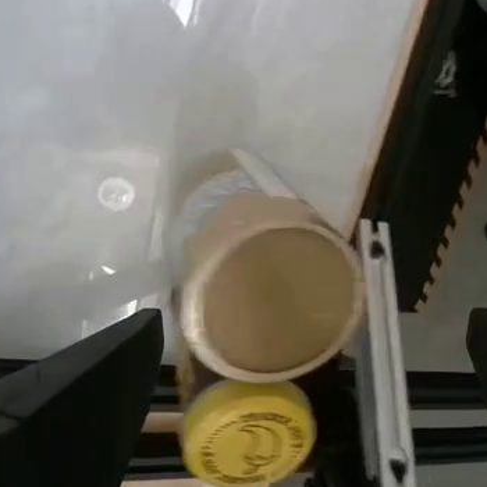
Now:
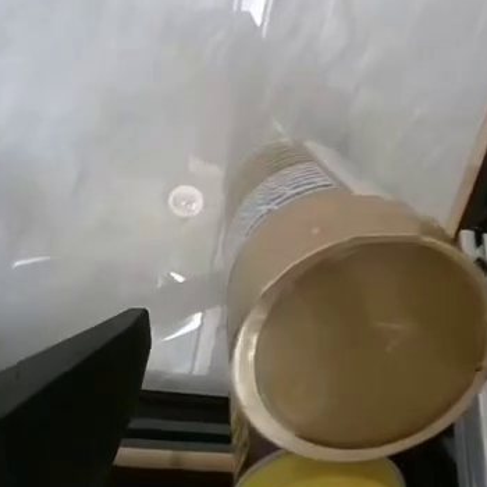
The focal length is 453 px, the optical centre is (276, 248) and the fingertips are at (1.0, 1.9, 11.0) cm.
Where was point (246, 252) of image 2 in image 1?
[192, 241]
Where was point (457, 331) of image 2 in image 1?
[335, 288]
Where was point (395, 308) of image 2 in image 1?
[293, 275]
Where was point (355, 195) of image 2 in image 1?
[268, 196]
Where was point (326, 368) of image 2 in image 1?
[250, 318]
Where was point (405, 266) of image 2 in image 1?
[298, 245]
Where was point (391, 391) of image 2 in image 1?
[294, 331]
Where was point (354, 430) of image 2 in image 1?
[270, 360]
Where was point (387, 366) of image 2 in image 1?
[291, 314]
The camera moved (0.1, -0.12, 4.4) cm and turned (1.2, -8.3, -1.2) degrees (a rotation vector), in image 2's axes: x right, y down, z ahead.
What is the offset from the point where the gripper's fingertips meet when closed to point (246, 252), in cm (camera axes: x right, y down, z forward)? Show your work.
Same point in image 1: (192, 241)
Lens distortion: small, but the shift is too small to rely on once the turn is undone
Depth by eye ≈ 10.7 cm
Right of the camera = (x - centre x) * depth / focal length = (246 - 276) * 10.7 / 453 = -0.7 cm
Down from the camera = (y - centre y) * depth / focal length = (252 - 248) * 10.7 / 453 = 0.1 cm
From the fingertips = (right, down, depth) - fingertips = (-0.7, 0.1, 10.7) - (1.0, 1.9, 11.0) = (-1.7, -1.8, -0.3) cm
Between the fingers? maybe
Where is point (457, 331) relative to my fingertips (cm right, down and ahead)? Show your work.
Same point in image 1: (335, 288)
Lens distortion: small
Without the rotation = (335, 288) rotated by (-1.2, 8.3, 1.2) degrees = (403, 301)
Shift in x = 403 - 457 = -54 px
Pixels from centre = 403 - 276 = 127 px
Depth = (focal length * move right - pixels from centre * move ahead) / shift = (453 * 0.1 - 127 * 4.4) / (-54) = (45.3 - 558.8) / (-54) = -513.5 / (-54) = 9.5 cm
Right of the camera = (x - centre x) * depth / focal length = (457 - 276) * 9.5 / 453 = 3.8 cm
Down from the camera = (y - centre y) * depth / focal length = (331 - 248) * 9.5 / 453 = 1.7 cm
From the fingertips = (right, down, depth) - fingertips = (3.8, 1.7, 9.5) - (1.0, 1.9, 11.0) = (2.8, -0.2, -1.5) cm
Between the fingers? maybe
